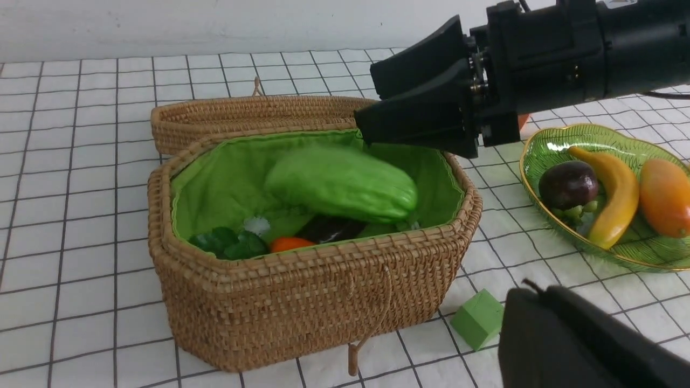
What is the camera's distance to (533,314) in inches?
3.94

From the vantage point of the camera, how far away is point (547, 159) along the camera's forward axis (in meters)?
0.668

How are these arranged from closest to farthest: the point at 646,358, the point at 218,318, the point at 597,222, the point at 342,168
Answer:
the point at 646,358, the point at 218,318, the point at 342,168, the point at 597,222

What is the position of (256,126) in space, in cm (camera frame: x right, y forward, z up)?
(-11.3, 59.5, 8.9)

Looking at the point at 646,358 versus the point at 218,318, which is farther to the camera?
the point at 218,318

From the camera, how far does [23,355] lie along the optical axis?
402 millimetres

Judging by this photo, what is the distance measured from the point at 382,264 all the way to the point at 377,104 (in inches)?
5.00

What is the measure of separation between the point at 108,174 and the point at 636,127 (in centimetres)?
77.9

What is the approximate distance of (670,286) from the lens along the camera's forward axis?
21.71 inches

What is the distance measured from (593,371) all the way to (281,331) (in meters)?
0.325

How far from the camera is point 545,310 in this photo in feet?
0.334

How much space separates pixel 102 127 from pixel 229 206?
0.262 m

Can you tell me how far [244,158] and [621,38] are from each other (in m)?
0.313

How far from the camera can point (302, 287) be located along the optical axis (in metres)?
0.360

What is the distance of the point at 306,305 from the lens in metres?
0.375

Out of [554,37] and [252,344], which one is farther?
[252,344]

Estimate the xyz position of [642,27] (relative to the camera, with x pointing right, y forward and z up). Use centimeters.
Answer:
(16.0, 26.7, 9.4)

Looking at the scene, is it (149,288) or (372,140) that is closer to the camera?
(372,140)

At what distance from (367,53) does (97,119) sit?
45.3 centimetres

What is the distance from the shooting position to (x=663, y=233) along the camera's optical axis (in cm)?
57.0

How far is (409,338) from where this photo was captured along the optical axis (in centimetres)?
45.7

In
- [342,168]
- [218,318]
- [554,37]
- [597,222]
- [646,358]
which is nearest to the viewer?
[646,358]

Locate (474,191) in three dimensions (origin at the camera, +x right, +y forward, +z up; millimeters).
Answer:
(111, 429, 7)
